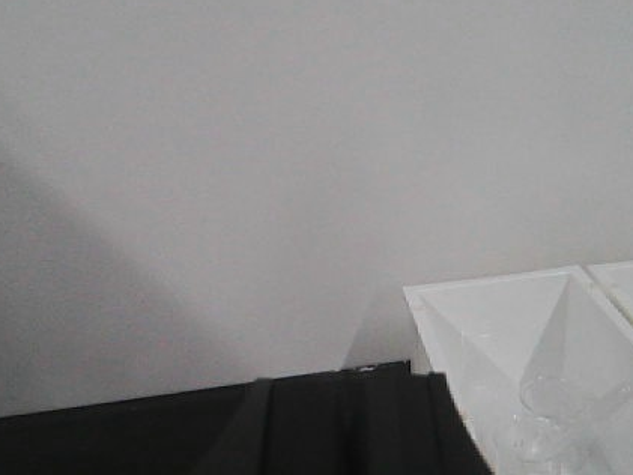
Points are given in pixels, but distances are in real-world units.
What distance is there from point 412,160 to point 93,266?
0.953ft

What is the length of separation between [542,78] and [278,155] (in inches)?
9.01

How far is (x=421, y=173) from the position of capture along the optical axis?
641 mm

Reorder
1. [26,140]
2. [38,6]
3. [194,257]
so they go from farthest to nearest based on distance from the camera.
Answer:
1. [194,257]
2. [26,140]
3. [38,6]

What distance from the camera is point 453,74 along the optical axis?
1.992ft

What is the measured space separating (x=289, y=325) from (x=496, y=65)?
0.974 ft

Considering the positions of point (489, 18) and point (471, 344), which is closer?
point (489, 18)

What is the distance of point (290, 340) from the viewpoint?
2.304 feet

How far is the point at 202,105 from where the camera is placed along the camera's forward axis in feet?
1.977

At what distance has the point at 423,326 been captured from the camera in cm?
57.2

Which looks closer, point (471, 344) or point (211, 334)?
point (471, 344)

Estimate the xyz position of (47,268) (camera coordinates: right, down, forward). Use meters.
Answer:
(-0.230, 0.027, 0.650)

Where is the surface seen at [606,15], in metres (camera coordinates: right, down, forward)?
(0.235, -0.180, 0.597)

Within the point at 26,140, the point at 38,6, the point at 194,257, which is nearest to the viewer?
the point at 38,6

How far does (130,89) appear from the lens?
1.943 ft

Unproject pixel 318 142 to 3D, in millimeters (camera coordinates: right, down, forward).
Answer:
(1, -80, 622)

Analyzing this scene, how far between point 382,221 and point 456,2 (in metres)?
0.194

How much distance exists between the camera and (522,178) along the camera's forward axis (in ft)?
2.133

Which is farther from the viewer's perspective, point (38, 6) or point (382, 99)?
point (382, 99)

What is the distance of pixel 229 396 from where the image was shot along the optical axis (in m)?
0.700

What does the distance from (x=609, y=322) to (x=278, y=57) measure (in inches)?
12.88

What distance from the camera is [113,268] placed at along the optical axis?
656mm

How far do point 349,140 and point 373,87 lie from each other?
4.8 centimetres
